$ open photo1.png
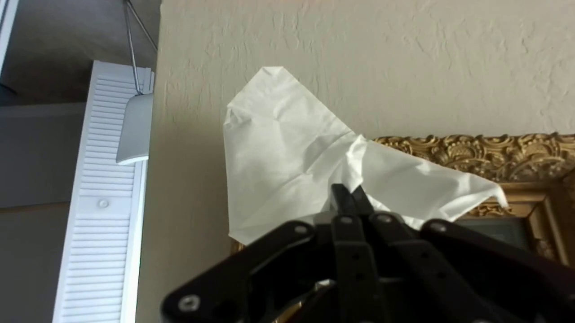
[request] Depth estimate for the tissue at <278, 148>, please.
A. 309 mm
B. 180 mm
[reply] B
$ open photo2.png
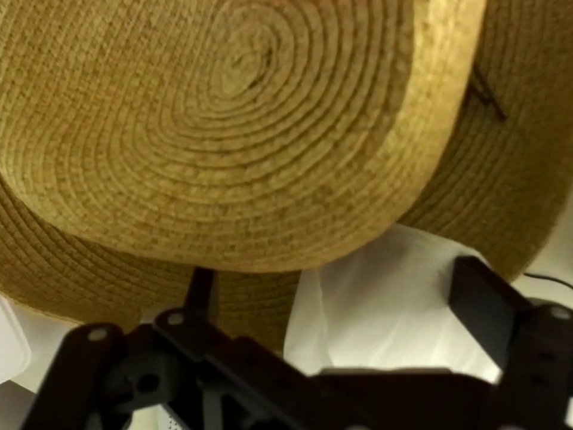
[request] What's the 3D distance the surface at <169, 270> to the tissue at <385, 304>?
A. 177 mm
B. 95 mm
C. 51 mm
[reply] B
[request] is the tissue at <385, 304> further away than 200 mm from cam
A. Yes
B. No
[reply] B
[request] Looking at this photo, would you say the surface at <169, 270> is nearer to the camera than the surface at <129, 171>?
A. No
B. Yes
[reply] A
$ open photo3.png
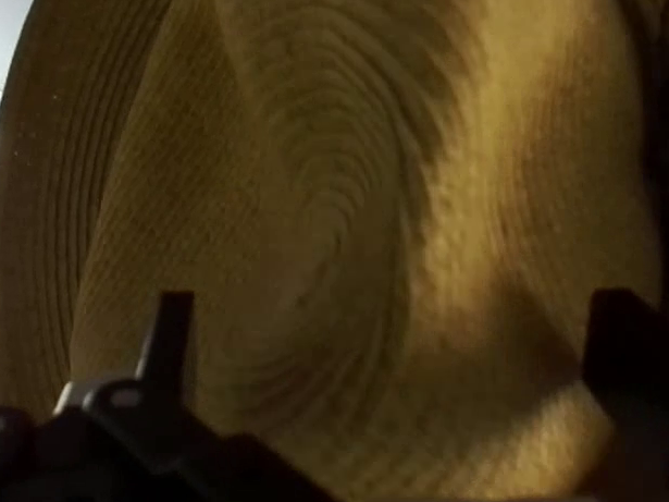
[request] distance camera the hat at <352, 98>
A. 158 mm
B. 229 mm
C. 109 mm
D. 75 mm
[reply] A
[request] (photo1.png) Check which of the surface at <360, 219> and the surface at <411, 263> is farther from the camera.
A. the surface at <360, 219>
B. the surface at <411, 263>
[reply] A
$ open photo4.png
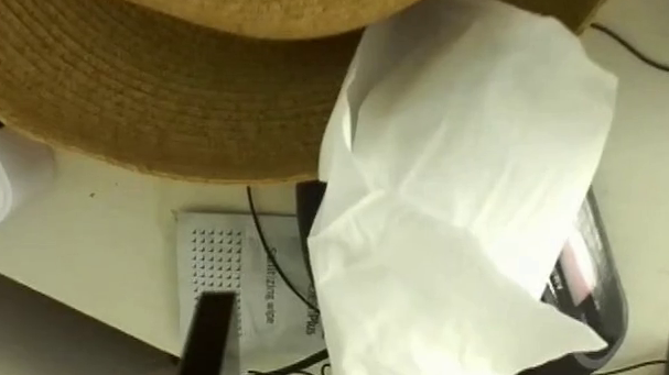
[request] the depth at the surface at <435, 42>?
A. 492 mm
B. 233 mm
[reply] B
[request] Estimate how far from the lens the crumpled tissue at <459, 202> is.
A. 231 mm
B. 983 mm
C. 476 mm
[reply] A
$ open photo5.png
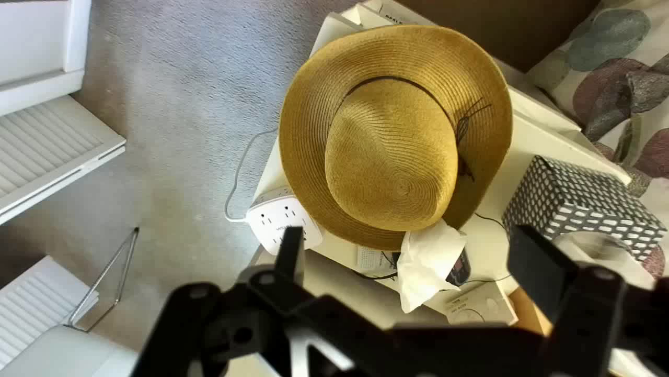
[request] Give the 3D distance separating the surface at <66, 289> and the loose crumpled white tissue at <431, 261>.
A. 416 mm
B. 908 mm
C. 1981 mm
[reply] C
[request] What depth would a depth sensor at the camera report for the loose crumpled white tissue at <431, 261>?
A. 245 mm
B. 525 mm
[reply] B
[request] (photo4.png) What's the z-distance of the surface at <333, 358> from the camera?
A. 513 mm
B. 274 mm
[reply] B
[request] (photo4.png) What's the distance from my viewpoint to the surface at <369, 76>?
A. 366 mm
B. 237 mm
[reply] B
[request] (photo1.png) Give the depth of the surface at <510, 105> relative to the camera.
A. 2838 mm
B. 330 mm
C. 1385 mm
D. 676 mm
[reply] B
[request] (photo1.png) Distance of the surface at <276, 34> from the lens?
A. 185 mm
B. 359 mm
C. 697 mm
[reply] B
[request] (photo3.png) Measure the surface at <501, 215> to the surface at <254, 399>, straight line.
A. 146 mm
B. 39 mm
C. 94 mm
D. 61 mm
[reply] D
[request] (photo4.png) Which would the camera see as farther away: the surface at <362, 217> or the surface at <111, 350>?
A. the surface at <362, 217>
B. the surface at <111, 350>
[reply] B
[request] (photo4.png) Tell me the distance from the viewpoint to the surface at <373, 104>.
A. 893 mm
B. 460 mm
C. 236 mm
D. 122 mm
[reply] C
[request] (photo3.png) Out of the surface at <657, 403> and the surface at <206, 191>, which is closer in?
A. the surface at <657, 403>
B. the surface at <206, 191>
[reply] A
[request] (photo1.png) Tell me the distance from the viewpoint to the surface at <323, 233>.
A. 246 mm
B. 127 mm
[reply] B
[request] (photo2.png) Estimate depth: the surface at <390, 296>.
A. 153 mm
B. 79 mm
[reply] A
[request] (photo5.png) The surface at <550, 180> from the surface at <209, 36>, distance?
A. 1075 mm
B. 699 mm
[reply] A
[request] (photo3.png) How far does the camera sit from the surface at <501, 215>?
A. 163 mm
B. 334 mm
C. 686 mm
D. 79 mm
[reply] A
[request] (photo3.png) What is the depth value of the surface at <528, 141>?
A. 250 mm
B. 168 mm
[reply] B
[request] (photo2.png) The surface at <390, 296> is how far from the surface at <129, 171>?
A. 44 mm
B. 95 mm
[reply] B
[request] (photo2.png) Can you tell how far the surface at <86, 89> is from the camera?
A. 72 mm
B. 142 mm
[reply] B
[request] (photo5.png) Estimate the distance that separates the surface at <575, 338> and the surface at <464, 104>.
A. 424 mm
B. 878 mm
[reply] A
